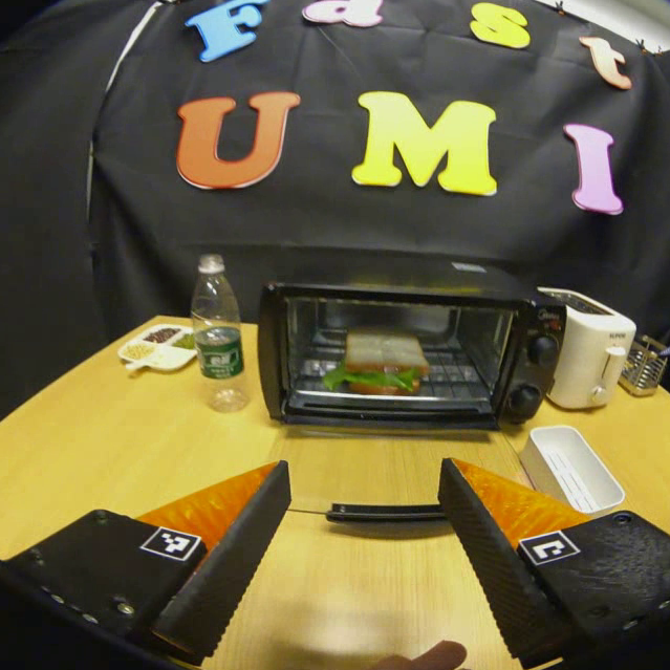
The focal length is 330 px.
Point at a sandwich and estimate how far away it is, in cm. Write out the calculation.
Position in the image: (384, 367)
Edges: (343, 358), (429, 367)
Apparent size = √((429 - 343)² + (367 - 358)²) = 86 px
True size ≈ 10.1 cm
Distance from the camera = focal length × true size / apparent size = 330 × 10.1 / 86 = 38.8 cm
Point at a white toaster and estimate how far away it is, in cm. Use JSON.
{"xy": [599, 328], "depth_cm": 36.6}
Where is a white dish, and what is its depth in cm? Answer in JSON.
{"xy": [566, 470], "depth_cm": 28.9}
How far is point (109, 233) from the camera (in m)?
0.637
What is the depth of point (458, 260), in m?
0.727
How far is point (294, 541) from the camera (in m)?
0.221
